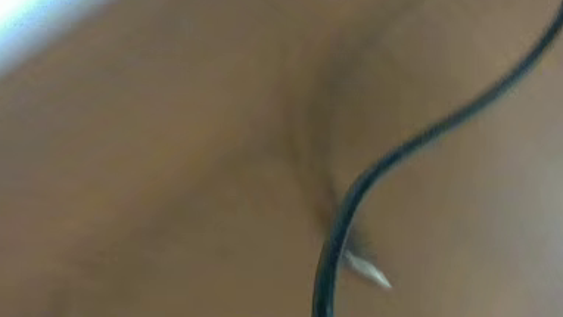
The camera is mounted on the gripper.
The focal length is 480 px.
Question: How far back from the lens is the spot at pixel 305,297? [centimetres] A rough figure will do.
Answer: ~29 centimetres.

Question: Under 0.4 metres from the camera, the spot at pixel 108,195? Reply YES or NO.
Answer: YES.

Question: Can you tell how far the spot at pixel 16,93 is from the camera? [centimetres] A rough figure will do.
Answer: ~33 centimetres.

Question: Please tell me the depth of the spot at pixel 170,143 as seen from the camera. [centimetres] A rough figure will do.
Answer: ~31 centimetres.

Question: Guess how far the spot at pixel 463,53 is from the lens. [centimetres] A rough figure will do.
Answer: ~31 centimetres.

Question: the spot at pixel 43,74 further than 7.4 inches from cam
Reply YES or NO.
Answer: YES.

